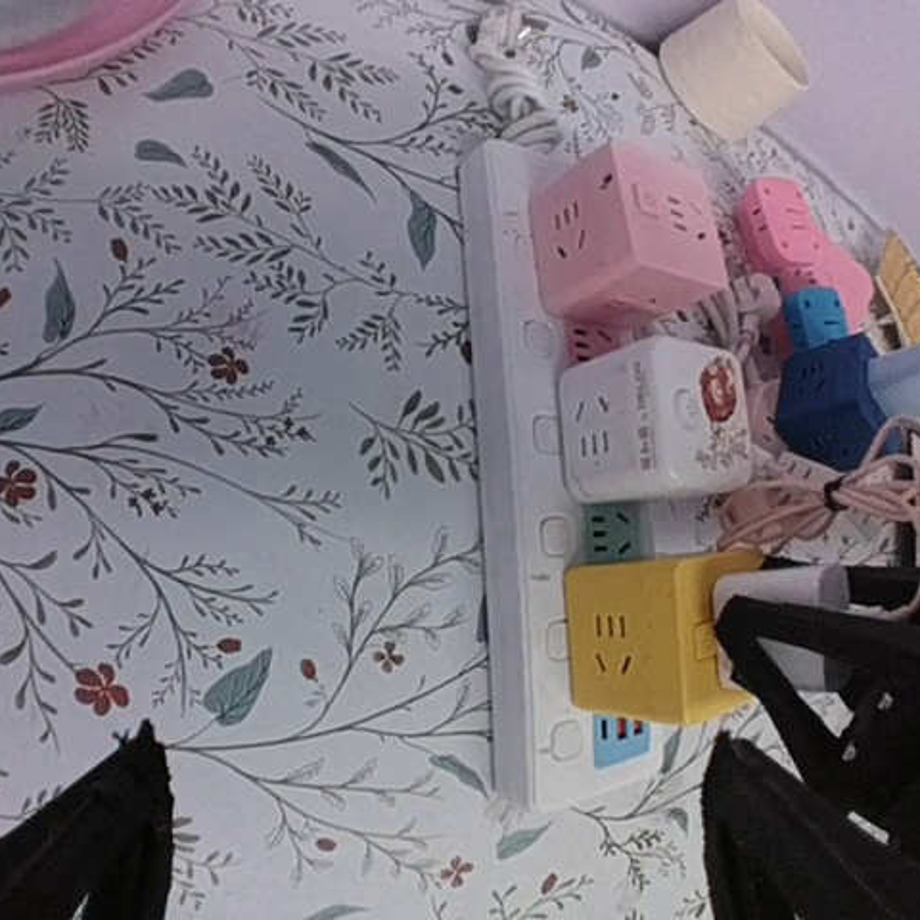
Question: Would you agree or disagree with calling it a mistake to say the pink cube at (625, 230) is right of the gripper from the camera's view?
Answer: disagree

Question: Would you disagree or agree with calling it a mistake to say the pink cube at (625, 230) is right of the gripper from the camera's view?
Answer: disagree

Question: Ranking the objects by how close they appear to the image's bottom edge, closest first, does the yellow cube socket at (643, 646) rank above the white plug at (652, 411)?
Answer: yes

